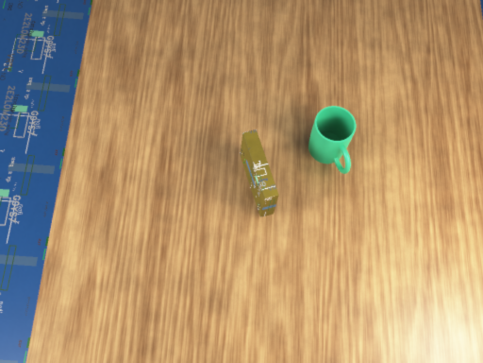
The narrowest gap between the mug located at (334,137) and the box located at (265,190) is 4.1 inches.
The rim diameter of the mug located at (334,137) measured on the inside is 2.7 inches.
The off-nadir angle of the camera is 24°.
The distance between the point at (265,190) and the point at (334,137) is 8.9 inches.
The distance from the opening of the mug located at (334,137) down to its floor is 3.5 inches.
